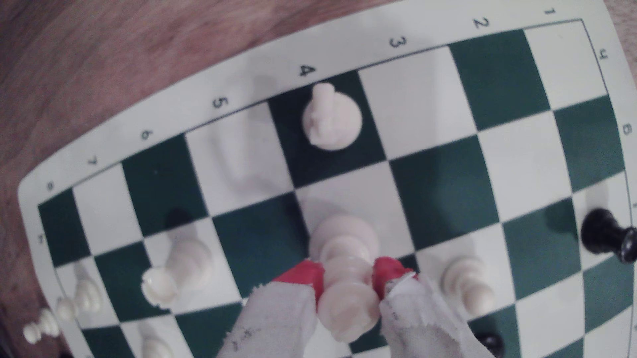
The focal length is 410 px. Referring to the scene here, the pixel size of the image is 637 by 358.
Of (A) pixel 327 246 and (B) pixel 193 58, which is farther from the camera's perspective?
(B) pixel 193 58

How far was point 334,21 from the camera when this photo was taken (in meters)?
0.154

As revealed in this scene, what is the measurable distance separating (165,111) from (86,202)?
0.065 metres

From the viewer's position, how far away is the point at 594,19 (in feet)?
0.470

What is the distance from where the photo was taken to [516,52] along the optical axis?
5.87 inches

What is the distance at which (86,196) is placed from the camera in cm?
16.9

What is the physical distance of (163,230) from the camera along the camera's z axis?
16.7 cm

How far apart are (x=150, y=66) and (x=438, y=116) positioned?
0.128 meters

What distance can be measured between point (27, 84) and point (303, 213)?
7.58 inches

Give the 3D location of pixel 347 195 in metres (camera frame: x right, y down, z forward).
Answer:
(0.005, 0.003, 0.159)

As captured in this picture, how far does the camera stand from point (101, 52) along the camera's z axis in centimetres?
16.3

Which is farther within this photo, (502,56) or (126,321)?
(126,321)

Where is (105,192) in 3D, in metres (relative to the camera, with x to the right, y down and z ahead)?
(-0.110, 0.002, 0.168)

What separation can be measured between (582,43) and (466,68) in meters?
0.067

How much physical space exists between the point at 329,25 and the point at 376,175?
0.064 m

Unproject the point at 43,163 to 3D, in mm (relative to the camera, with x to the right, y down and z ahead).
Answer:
(-163, -13, 170)

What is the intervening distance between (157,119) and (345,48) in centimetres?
8.6

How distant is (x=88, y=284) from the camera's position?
168 millimetres

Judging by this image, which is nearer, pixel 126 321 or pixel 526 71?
pixel 526 71

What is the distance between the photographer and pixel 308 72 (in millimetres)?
157

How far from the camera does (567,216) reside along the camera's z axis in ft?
0.502
